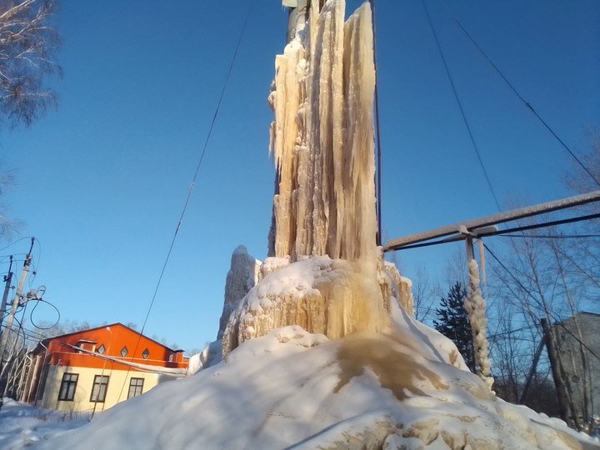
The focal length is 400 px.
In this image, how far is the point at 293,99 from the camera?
8336 mm

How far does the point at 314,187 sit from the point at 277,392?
370 cm

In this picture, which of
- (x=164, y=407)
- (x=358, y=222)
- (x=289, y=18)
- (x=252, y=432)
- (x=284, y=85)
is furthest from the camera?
(x=289, y=18)

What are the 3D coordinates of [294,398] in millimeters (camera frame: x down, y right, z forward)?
(1775, -55, 4047)

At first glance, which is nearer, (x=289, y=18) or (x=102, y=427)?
(x=102, y=427)

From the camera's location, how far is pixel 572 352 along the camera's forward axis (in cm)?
1723

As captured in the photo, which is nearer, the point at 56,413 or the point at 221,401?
the point at 221,401

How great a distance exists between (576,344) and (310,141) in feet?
59.3

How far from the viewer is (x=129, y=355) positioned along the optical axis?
23.6 m

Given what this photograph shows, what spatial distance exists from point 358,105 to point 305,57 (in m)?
2.73

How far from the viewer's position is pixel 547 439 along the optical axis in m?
4.15

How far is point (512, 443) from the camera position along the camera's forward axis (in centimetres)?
344

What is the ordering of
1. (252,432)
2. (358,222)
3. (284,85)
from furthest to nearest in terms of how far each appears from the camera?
(284,85) → (358,222) → (252,432)

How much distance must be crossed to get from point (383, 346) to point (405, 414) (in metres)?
1.47

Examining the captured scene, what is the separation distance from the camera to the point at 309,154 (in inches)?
288

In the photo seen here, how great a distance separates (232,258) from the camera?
11.2m

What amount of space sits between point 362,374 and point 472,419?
113 cm

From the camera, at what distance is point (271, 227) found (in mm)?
8312

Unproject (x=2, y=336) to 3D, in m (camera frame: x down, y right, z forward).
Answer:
(3.36, -8.98, 11.97)

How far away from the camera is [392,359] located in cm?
465

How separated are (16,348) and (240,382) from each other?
93.4 feet

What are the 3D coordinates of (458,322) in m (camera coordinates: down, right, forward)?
(4.68, 7.65, 19.09)

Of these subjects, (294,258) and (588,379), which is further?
(588,379)
